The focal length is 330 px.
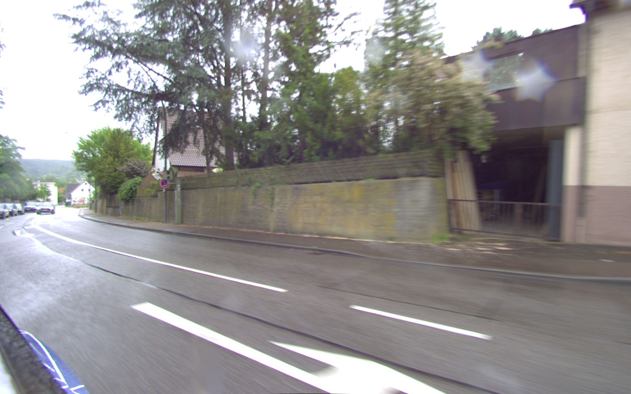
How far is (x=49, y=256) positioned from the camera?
8968 mm

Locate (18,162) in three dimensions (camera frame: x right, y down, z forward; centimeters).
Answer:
(-4692, -527, 5271)

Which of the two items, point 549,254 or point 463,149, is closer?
point 549,254

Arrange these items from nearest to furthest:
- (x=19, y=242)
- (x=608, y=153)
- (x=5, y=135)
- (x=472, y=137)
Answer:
(x=608, y=153)
(x=472, y=137)
(x=19, y=242)
(x=5, y=135)

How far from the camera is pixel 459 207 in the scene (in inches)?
438

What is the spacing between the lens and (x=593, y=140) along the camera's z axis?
8536 millimetres

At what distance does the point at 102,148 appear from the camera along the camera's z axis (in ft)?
109

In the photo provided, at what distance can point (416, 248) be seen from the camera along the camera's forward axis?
9617 millimetres

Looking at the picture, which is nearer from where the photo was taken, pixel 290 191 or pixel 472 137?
pixel 472 137

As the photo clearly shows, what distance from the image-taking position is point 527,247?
8.61 meters

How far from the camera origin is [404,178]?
34.1 ft

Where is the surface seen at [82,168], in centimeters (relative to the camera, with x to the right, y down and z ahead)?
(-2550, -299, 3662)

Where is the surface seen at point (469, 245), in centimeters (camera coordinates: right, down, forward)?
(456, 137, 939)

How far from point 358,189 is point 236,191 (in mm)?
6861

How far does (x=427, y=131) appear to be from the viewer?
1085 centimetres

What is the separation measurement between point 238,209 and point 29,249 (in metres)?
7.65

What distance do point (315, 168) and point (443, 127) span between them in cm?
518

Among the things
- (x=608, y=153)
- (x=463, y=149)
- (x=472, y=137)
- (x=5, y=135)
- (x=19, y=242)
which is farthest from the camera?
(x=5, y=135)

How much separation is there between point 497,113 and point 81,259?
1222 centimetres

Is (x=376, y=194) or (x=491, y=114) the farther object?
(x=376, y=194)

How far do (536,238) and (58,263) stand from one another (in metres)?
12.9

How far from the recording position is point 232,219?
15.9 meters

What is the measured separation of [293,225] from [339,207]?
2.38 meters
